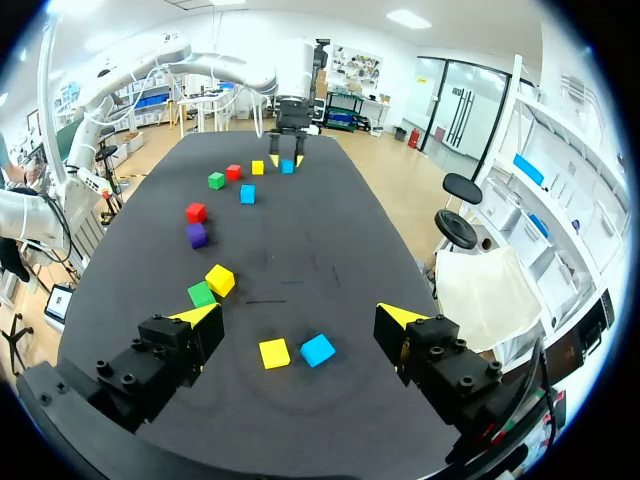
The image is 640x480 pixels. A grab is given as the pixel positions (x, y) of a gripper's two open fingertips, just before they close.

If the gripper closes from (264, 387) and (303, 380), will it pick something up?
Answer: No

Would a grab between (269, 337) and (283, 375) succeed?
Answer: Yes

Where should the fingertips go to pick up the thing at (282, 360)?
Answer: [[254, 360], [294, 352]]

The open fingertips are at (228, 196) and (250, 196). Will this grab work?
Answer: No

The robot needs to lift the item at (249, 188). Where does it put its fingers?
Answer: [[236, 197], [259, 197]]

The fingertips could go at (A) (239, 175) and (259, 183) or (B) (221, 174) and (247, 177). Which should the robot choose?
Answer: B

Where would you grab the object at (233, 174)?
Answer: [[223, 176], [244, 174]]

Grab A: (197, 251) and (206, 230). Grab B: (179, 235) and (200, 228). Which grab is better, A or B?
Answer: A

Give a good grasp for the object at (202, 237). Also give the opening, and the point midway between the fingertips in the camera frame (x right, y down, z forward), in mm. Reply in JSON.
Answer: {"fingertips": [[185, 243], [211, 235]], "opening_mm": 52, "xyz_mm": [-196, 13, 348]}

